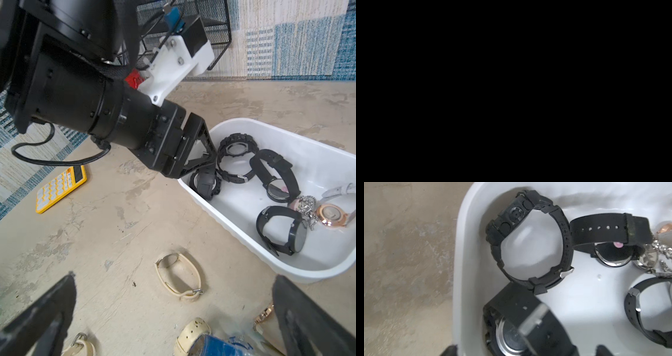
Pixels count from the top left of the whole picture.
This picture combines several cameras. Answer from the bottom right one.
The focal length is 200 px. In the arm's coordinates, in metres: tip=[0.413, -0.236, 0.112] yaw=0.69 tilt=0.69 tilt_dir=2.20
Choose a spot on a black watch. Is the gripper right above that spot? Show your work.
Black watch: at (529, 335)
Spot straight below the gripper: (525, 343)
Gap right in the image ≈ 0.002 m
Gap up in the image ≈ 0.004 m
Image right, in the arm's axes = (cos(yaw), sin(yaw)) = (cos(0.69), sin(0.69)) = (0.771, 0.637)
Image up, in the arm's axes = (-sin(yaw), cos(yaw)) = (-0.637, 0.771)
Move = gap right · image right + gap up · image up = 0.002 · (0.771, 0.637) + 0.004 · (-0.637, 0.771) = (-0.001, 0.004) m
Target = tip + move = (0.413, -0.236) + (-0.001, 0.004) = (0.412, -0.232) m
Distance to move = √((-0.001)² + 0.004²) = 0.004 m
Lined up (within 0.02 m)? 0.004 < 0.02, so yes
